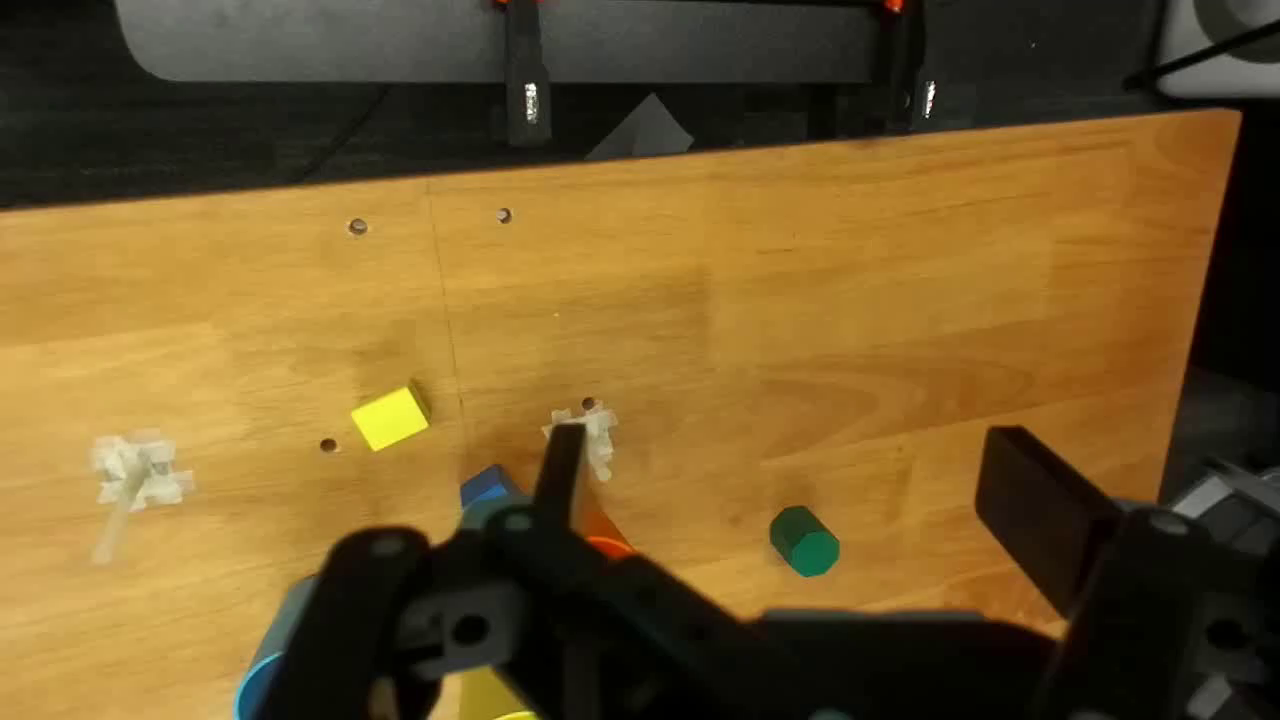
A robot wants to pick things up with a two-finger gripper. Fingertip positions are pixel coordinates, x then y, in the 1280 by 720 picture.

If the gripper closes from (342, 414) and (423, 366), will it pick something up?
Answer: Yes

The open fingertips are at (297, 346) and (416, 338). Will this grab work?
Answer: No

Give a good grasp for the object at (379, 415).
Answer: [[334, 404], [446, 396]]

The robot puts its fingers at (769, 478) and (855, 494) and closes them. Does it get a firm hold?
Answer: No

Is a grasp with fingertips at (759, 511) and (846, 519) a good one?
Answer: Yes

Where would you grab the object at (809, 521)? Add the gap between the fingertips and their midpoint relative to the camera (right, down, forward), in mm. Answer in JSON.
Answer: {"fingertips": [[767, 559], [827, 507]], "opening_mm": 59, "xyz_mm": [115, 127, 547]}

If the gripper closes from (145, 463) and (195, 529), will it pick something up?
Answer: No

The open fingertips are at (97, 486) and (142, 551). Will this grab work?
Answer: Yes

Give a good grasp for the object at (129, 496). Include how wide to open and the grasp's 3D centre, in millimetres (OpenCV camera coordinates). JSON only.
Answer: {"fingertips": [[82, 483], [138, 561]], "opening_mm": 48, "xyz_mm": [-260, 78, 360]}

